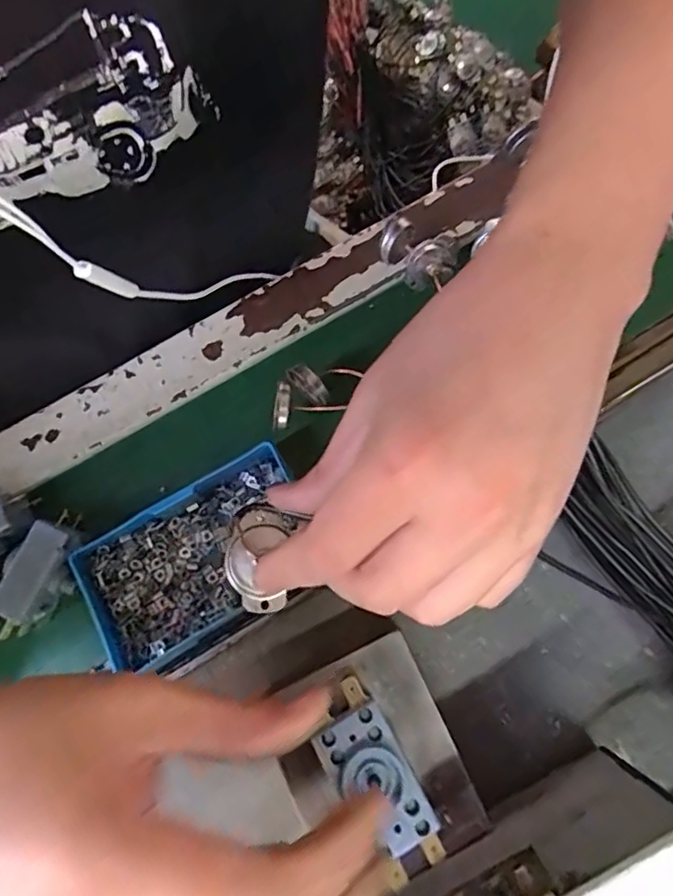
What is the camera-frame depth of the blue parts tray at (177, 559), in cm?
29.3
